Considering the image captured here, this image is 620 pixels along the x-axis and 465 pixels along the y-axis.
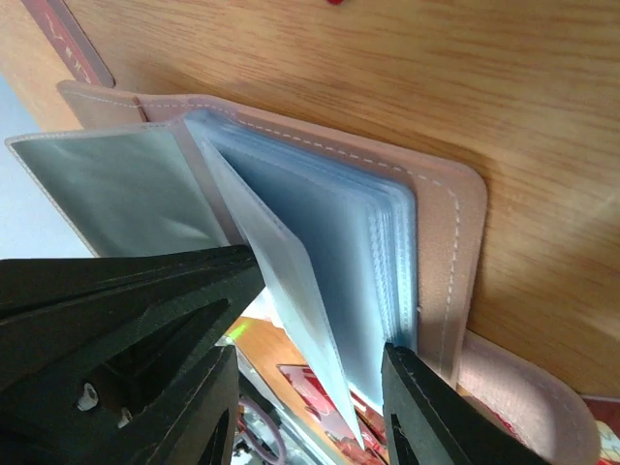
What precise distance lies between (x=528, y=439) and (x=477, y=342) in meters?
0.03

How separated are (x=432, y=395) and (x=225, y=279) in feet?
0.24

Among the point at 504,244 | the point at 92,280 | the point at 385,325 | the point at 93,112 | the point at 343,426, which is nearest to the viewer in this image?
the point at 504,244

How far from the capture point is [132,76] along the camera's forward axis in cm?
13.3

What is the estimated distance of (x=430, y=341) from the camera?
0.288ft

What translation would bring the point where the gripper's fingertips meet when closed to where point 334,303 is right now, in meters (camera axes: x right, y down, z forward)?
(0.007, -0.014, 0.005)

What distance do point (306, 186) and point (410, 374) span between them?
43 mm

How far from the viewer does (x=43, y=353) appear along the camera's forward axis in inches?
3.54

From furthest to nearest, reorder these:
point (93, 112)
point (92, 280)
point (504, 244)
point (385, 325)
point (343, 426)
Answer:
point (343, 426) → point (93, 112) → point (92, 280) → point (385, 325) → point (504, 244)

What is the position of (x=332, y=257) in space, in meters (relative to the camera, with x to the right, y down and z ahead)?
(0.006, 0.006, 0.085)

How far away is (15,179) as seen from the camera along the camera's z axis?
48.6 centimetres

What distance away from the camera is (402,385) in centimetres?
7.8

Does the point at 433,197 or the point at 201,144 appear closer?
the point at 433,197

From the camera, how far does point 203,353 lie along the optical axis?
133 millimetres

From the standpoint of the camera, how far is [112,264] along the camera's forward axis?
0.382 ft

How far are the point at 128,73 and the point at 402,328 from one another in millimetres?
124

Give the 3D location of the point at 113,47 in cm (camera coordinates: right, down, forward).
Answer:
(-6.7, -6.3, 13.0)

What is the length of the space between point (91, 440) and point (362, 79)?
120mm

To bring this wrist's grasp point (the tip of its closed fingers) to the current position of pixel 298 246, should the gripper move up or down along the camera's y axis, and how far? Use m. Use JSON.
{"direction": "up", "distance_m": 0.030}

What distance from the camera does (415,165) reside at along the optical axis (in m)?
0.06

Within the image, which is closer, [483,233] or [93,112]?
[483,233]

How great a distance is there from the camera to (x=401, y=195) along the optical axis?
6.4 centimetres

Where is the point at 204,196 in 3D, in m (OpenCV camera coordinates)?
(-0.034, -0.011, 0.126)

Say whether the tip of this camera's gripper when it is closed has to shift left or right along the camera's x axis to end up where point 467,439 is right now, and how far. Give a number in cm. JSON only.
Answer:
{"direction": "right", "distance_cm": 2.2}

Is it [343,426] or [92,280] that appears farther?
[343,426]

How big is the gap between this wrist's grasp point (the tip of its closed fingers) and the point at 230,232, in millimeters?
60

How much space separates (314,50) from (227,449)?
0.09 metres
